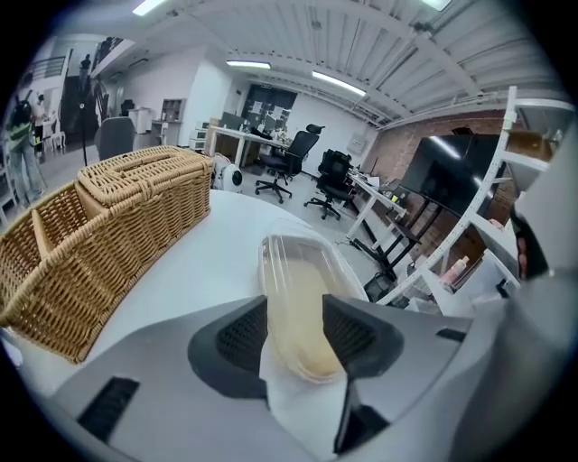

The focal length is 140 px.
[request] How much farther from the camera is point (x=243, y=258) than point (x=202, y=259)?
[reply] 0.03m
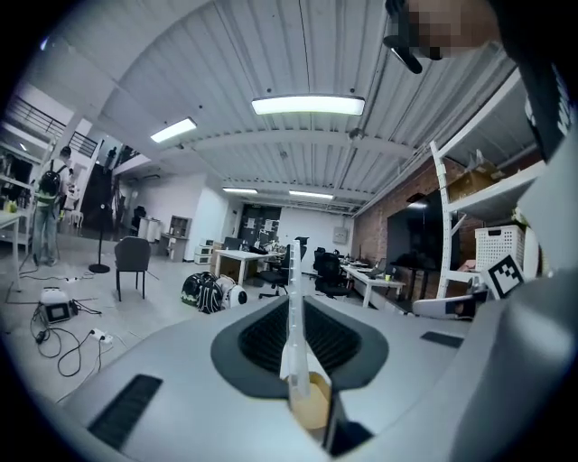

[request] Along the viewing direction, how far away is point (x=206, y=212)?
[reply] 3.82m
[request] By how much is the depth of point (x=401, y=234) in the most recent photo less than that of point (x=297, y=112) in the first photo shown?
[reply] 2.33m
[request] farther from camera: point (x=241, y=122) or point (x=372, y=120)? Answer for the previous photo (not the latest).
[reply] point (x=372, y=120)
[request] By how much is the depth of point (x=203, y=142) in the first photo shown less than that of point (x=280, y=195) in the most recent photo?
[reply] 1.53m
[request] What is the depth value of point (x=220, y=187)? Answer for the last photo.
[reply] 4.20m
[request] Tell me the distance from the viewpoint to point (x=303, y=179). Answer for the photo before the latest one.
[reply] 3.92m
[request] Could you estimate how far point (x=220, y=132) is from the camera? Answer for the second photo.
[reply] 2.05m
